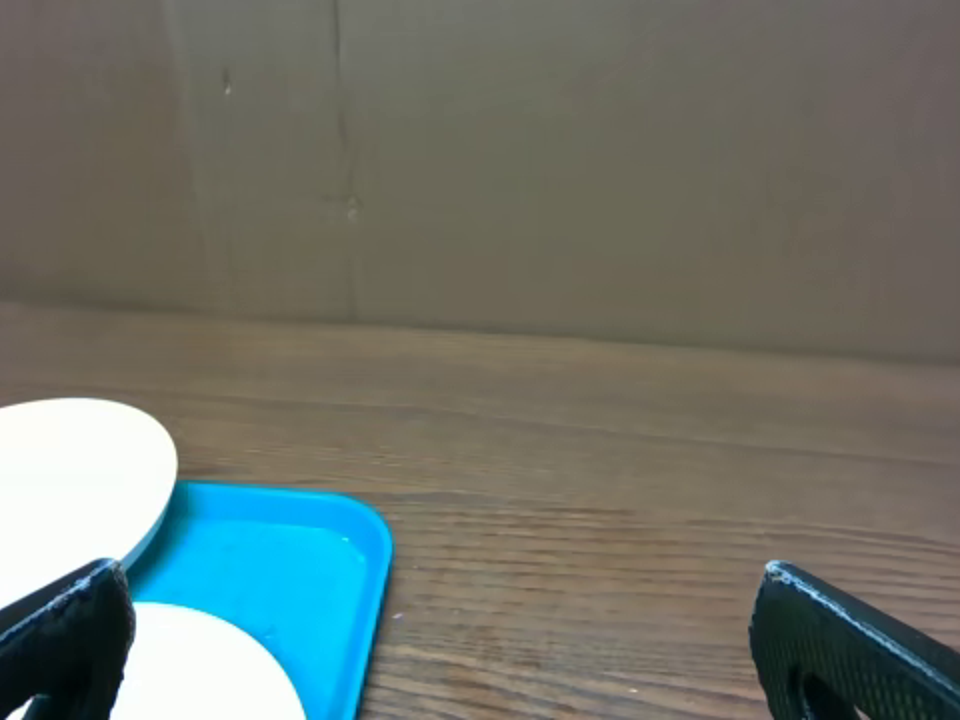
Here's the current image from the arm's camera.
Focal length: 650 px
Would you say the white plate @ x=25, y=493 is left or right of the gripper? It's left for the white plate @ x=25, y=493.
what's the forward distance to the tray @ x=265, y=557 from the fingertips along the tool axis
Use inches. Estimated 8.0 inches.
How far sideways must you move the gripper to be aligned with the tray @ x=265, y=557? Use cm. 9.5 centimetres to the left to line up with the tray @ x=265, y=557.
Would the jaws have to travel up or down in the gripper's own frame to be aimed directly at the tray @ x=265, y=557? In the tool frame, the vertical direction toward the tray @ x=265, y=557 is down.
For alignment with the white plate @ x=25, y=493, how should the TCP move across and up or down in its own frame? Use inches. To center the white plate @ x=25, y=493 on the tool axis, the gripper moves 9.7 inches to the left and 6.3 inches down.
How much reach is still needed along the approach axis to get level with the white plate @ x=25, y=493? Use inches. 9.4 inches ahead.
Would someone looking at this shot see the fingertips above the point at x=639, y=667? Yes.
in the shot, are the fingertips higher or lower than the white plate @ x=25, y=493 In the shot, the fingertips appear lower than the white plate @ x=25, y=493.
